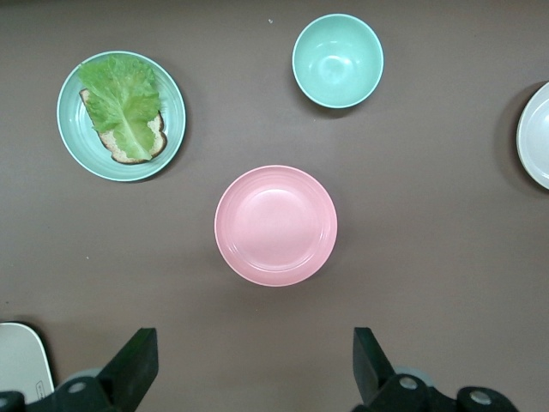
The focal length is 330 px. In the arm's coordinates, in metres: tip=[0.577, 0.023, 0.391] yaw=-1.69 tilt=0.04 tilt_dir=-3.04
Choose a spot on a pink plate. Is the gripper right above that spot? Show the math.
Pink plate: pixel (275, 215)
Where the gripper would land: (269, 217)
Error right in the image: about 0.011 m
Error up in the image: about 0.003 m
Image right, in the arm's axes = (cos(yaw), sin(yaw)) = (cos(-1.69), sin(-1.69)) = (-0.119, -0.993)
Image up, in the arm's axes = (-sin(yaw), cos(yaw)) = (0.993, -0.119)
Move = error right * image right + error up * image up = 0.011 * (-0.119, -0.993) + 0.003 * (0.993, -0.119) = (0.002, -0.011) m
Target = tip + move = (0.577, 0.023) + (0.002, -0.011) = (0.579, 0.012) m
Length of the move = sqrt(0.002^2 + (-0.011)^2) = 0.011 m
Lined up (within 0.02 m)? 0.011 < 0.02, so yes
